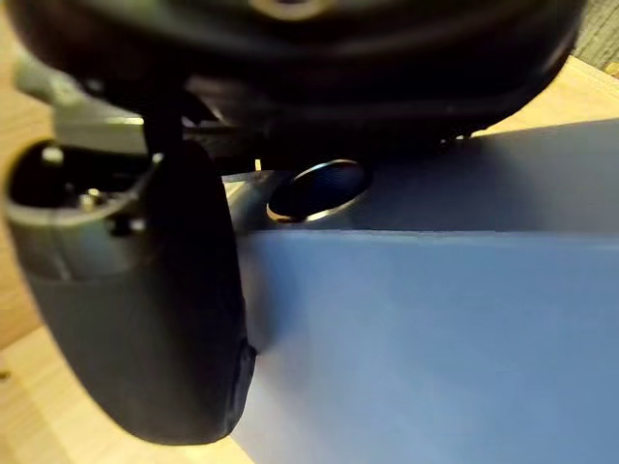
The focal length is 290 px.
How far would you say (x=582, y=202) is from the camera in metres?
0.055

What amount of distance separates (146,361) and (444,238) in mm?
59

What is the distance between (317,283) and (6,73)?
0.280 meters

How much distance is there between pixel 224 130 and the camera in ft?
0.207

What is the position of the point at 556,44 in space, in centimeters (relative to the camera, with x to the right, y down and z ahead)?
(4.0, -3.2, 4.7)

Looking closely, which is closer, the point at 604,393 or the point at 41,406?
the point at 604,393

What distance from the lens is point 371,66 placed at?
0.153ft

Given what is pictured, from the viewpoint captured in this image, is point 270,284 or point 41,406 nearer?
point 270,284

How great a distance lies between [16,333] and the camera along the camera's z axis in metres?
0.343

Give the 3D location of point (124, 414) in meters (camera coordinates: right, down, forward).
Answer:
(-0.039, 0.036, 0.059)

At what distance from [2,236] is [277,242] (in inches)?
13.31

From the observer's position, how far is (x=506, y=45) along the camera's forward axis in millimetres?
46

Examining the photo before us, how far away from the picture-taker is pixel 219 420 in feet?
0.210

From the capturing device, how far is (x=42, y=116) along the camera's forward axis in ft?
0.749

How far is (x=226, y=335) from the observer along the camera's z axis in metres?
0.061

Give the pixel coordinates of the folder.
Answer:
(435, 338)

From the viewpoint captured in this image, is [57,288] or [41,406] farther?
[41,406]

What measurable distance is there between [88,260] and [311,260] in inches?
1.49
